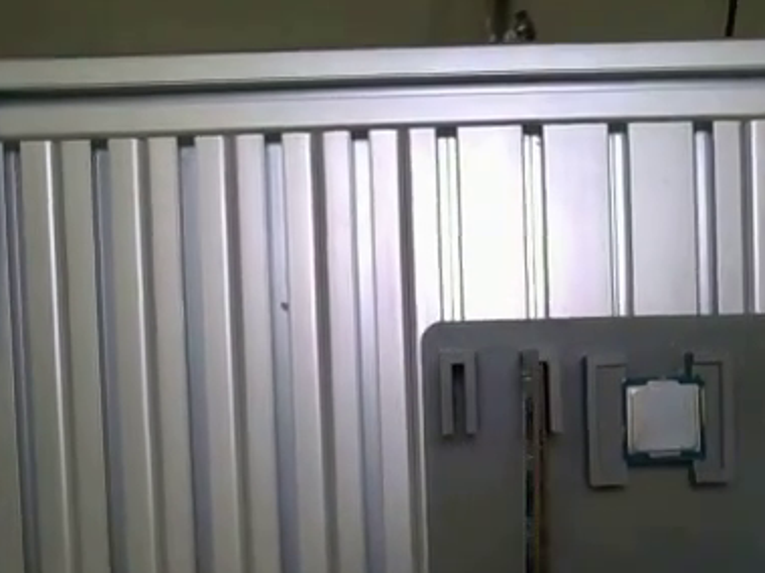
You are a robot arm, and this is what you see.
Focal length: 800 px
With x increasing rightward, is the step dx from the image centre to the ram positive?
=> yes
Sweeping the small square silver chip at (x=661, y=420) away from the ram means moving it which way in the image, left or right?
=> right
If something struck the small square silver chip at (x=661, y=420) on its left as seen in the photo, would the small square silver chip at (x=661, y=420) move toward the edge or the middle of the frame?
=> the edge
